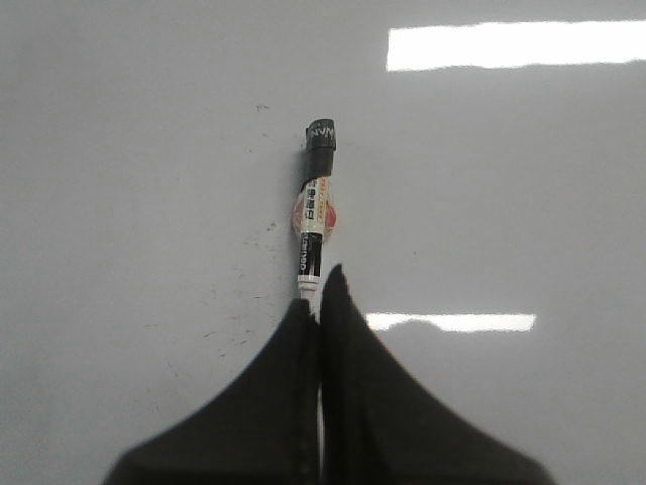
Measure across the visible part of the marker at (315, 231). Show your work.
Actual size ≈ 11.7 cm
Opposite edges: (314, 293), (317, 120)
Apparent size = √((317 - 314)² + (293 - 120)²) = 173 px
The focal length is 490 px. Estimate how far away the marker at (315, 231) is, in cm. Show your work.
Distance from the camera = focal length · actual size / apparent size = 490 · 11.7 / 173 = 33.1 cm
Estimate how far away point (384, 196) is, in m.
0.355
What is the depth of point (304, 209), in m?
0.328
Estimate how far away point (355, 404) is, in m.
0.076
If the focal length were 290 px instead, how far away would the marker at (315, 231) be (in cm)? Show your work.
Distance from the camera = focal length · actual size / apparent size = 290 · 11.7 / 173 = 19.6 cm
